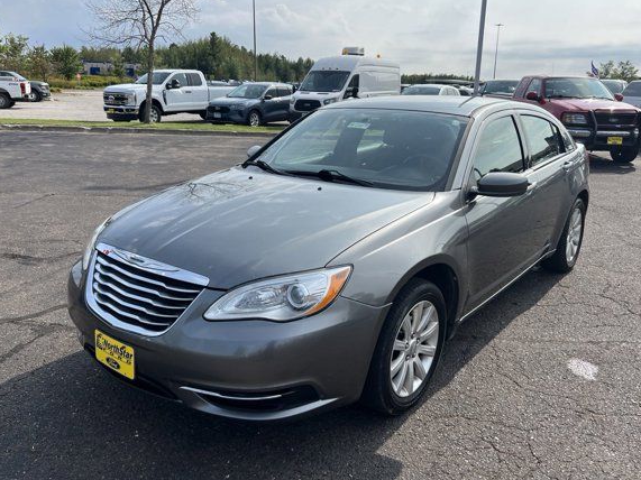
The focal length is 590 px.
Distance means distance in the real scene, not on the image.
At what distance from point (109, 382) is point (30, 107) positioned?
30.3 metres

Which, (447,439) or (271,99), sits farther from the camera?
(271,99)

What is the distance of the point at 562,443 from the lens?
295 centimetres

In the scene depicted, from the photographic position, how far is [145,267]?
9.11 feet

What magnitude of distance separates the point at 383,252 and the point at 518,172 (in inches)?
74.0

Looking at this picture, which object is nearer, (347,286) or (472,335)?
(347,286)

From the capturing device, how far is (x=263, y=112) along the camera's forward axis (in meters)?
20.7

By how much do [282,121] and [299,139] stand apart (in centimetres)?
1850

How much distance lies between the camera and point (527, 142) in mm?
4546

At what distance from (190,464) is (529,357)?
2.30 meters

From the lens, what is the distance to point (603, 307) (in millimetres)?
4737

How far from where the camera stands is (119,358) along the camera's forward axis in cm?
276

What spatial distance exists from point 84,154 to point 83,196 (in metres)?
4.43

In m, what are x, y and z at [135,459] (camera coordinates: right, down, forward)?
(-0.85, 1.01, 2.73)

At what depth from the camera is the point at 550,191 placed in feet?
15.4

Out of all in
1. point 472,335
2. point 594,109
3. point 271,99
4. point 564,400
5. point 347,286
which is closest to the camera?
point 347,286

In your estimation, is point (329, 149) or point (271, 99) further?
point (271, 99)

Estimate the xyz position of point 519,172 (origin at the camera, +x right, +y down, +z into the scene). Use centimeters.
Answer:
(145, -50, 430)

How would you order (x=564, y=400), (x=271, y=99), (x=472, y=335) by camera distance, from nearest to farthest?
(x=564, y=400) < (x=472, y=335) < (x=271, y=99)

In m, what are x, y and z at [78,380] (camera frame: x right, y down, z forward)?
(-1.39, 0.81, 3.40)

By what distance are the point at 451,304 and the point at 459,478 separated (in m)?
1.05

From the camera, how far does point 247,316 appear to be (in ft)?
8.30

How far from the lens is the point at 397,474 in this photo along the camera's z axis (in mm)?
2688
